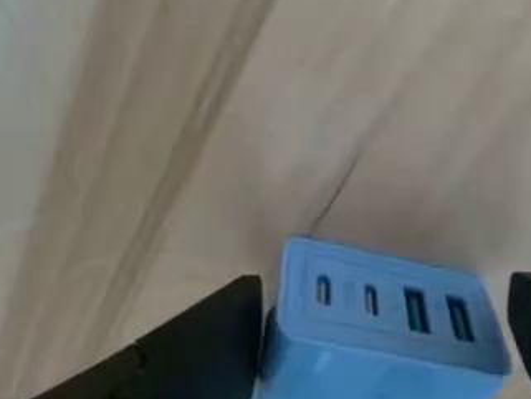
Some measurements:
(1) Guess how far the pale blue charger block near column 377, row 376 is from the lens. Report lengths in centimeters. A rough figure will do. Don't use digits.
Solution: Nine centimetres.
